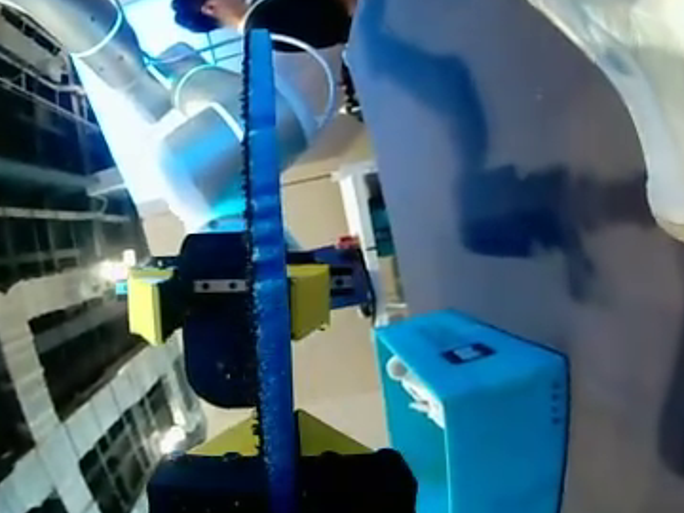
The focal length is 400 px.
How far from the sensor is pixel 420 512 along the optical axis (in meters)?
0.553

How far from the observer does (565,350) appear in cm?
35.0

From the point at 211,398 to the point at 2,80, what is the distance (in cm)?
626.9

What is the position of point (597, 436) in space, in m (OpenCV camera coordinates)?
(0.247, 0.164, 0.294)

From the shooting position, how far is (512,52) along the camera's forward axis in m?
0.325

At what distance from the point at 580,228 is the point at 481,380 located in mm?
166

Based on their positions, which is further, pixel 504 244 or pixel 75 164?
pixel 75 164

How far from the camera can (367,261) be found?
71.94 inches

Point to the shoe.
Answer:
(652, 2)

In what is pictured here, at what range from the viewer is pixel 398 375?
2.074ft

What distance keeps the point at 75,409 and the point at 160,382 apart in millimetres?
2218

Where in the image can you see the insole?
(257, 173)

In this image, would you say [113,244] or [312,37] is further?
[113,244]

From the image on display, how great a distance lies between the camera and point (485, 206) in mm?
478

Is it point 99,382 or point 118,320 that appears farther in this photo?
point 118,320

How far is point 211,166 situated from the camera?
0.361 meters

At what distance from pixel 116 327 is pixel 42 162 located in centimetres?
293.7

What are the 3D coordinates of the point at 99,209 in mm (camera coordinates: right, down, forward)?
(-4008, -795, 5800)

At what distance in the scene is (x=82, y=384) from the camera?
4692 mm
